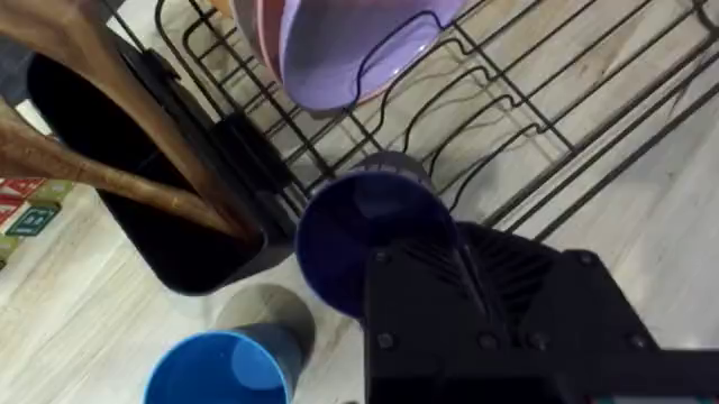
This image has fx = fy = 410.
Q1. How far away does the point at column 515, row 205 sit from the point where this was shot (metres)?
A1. 0.316

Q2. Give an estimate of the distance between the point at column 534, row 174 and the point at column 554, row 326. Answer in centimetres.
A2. 22.1

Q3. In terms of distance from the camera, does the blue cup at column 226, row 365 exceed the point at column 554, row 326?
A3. Yes

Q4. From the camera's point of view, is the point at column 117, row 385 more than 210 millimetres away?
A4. Yes

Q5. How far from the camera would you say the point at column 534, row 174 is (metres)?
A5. 0.321

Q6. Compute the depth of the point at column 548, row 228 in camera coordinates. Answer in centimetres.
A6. 22.5

